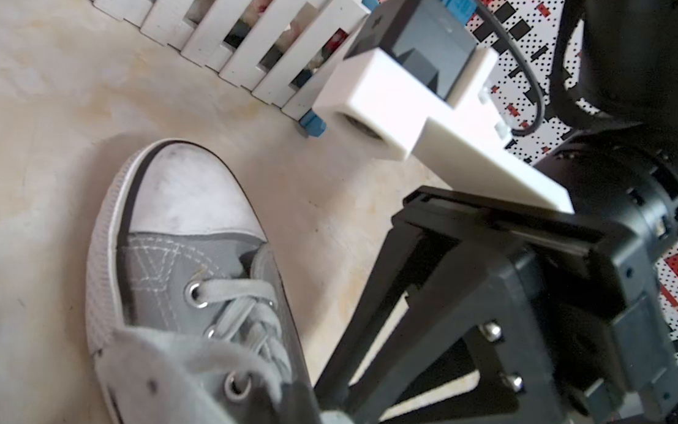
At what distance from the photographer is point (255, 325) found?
150 mm

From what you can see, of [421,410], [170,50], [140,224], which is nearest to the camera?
[140,224]

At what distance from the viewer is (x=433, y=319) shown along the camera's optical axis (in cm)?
15.0

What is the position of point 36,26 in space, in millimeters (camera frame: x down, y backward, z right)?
(-92, -190, -161)

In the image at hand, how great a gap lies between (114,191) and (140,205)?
0.01m

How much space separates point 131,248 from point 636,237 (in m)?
0.16

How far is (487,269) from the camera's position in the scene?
14.7cm

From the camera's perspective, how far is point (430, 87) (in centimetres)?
13.7

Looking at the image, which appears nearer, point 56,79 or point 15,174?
point 15,174

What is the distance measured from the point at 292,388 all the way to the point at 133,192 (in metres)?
0.10

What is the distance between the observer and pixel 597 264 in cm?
14.4

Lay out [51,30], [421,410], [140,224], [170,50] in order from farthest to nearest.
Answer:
[170,50], [51,30], [421,410], [140,224]

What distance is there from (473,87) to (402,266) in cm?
7.5

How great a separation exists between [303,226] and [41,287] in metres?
0.17

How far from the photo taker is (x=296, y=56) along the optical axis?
29.8 cm

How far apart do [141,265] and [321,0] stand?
0.21m

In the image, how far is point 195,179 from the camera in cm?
16.9

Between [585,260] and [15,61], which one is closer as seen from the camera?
[585,260]

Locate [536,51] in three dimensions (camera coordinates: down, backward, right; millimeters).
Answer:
(-207, -598, 263)

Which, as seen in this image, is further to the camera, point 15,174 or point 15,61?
point 15,61

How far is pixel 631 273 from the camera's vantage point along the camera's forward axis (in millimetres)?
141

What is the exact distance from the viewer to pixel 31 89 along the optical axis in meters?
0.17

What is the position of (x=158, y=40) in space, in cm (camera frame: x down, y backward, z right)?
(-10.9, -25.8, -12.3)
